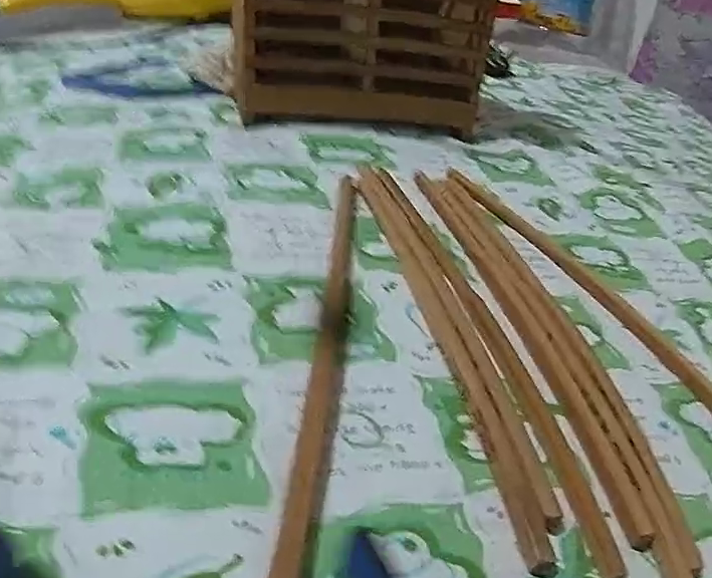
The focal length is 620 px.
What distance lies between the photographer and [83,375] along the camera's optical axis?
15.4 centimetres

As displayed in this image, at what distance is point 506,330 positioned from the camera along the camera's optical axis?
0.213 meters

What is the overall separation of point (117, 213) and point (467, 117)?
22.6cm

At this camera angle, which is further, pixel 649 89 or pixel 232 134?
pixel 649 89

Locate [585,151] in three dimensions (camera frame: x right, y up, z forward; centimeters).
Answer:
(16.1, 9.6, 39.9)

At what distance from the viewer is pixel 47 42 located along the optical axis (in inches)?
18.76

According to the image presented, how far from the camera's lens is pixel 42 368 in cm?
15.3

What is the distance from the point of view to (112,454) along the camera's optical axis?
0.443 ft

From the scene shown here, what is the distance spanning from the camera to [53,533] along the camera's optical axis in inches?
4.45

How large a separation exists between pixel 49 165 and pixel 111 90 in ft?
0.366

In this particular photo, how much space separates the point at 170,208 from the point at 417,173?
12.4 centimetres

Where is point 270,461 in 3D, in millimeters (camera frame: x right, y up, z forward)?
(-20, -42, 145)

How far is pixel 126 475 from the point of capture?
131 mm

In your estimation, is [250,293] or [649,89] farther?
[649,89]

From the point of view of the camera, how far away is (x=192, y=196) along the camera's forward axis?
25.0 centimetres

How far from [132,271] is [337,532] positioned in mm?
116

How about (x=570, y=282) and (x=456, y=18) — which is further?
(x=456, y=18)

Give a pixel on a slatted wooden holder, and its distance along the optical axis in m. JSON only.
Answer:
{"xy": [367, 32], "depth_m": 0.324}
